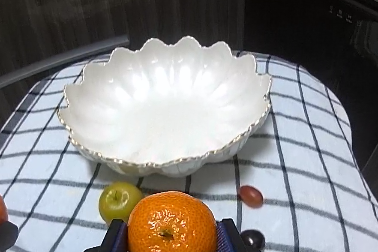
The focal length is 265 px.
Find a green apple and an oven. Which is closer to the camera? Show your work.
Green apple: at (116, 199), depth: about 24.9 cm
Oven: at (331, 13), depth: about 45.2 cm
Depths: 24.9 < 45.2
Answer: green apple
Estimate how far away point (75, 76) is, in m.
0.501
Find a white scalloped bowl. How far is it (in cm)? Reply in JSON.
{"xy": [91, 98], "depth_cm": 38.3}
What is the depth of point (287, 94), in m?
0.397
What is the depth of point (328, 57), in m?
0.524
